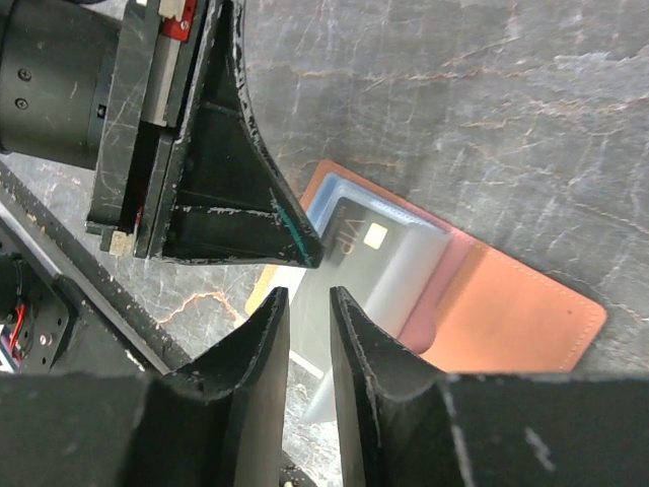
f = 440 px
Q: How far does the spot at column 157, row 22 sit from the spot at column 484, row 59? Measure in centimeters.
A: 15.7
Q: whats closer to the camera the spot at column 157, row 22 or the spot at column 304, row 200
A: spot at column 157, row 22
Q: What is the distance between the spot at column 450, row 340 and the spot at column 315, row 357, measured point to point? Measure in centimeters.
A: 7.7
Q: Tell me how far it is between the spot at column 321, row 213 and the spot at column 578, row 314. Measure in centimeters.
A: 12.9
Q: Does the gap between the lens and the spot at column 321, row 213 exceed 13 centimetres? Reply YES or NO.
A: YES
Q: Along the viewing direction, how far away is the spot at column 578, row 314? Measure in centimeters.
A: 18.3
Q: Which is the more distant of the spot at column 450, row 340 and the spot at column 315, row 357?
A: spot at column 315, row 357
